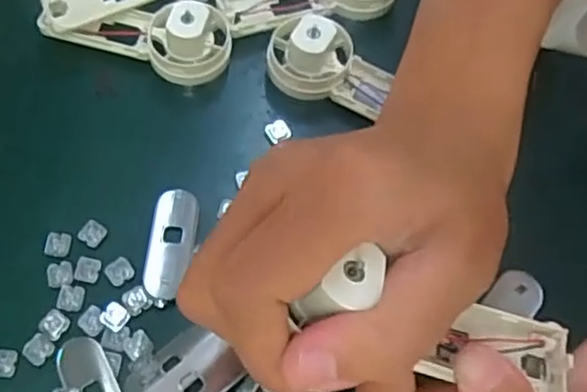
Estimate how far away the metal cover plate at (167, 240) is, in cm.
28.0
